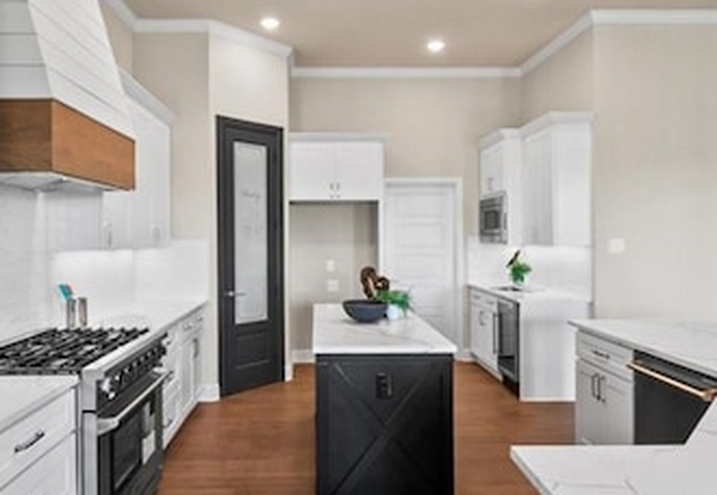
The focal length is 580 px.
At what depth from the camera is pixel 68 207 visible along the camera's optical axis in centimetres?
349

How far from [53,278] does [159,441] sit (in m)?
1.14

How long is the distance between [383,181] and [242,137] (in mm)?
1628

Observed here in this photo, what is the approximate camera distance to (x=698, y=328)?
312 centimetres

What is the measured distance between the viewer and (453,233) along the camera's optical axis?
6650 mm

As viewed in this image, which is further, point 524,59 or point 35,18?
point 524,59

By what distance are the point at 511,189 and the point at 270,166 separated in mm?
2395

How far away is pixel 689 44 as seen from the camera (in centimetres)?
488

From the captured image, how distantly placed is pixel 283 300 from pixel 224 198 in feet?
3.86

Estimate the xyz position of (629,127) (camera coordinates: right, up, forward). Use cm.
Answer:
(233, 104, 489)

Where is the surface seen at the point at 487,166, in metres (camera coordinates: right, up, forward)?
(1.44, 0.90, 6.32)

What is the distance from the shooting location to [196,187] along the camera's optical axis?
16.7 ft

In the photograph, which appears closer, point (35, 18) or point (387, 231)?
point (35, 18)

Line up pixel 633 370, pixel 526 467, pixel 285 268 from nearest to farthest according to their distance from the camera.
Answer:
pixel 526 467 → pixel 633 370 → pixel 285 268

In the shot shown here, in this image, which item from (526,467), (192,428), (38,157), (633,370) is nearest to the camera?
(526,467)

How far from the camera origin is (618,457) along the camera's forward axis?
4.46 feet

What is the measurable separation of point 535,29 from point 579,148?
1.26m

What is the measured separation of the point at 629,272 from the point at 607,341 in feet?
6.53

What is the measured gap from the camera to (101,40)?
315cm

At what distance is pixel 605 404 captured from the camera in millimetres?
3173

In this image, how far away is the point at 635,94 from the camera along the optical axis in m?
4.88

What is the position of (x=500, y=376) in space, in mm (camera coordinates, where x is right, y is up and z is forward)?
(1397, -1255, 5611)

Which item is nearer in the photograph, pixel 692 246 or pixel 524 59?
pixel 692 246
